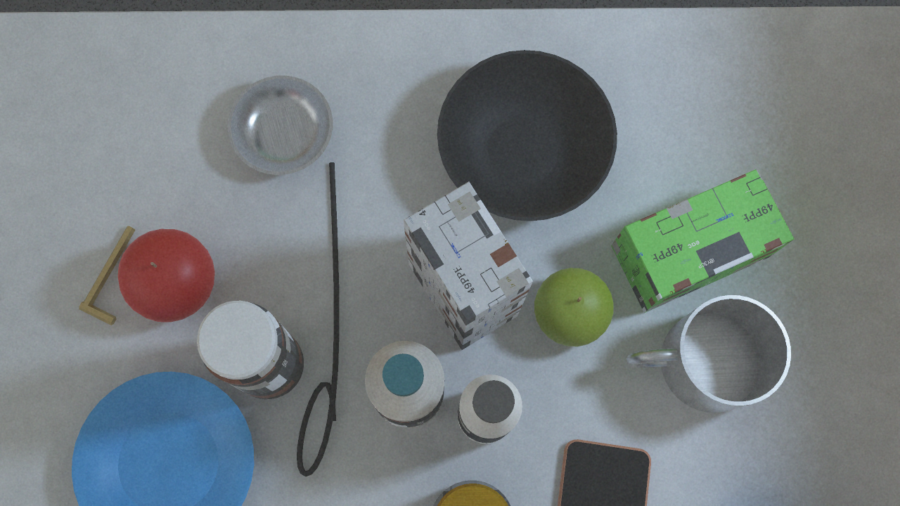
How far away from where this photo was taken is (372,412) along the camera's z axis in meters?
0.889

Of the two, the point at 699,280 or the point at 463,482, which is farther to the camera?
the point at 699,280

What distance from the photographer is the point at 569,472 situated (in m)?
0.871

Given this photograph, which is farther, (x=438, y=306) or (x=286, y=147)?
(x=286, y=147)

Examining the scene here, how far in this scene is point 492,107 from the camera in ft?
3.089

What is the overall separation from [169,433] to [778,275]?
0.543 metres

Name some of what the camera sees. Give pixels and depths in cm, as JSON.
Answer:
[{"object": "box", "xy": [701, 240], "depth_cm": 85.3}, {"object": "jar", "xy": [249, 350], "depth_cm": 74.5}]

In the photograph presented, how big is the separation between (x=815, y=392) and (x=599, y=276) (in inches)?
8.19

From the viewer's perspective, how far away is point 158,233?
859mm

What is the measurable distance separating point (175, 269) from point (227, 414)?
129mm

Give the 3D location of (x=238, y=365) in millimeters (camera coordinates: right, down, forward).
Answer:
(-150, 80, 743)

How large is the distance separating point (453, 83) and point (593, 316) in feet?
0.846

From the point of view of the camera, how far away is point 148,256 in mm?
844

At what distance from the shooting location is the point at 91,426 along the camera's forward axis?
2.836 feet

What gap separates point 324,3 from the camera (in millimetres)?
1816

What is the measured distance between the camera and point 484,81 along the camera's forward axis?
3.039 ft

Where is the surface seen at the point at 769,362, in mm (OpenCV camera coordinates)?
(266, 91, 872)

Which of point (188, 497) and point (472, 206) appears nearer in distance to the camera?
point (472, 206)
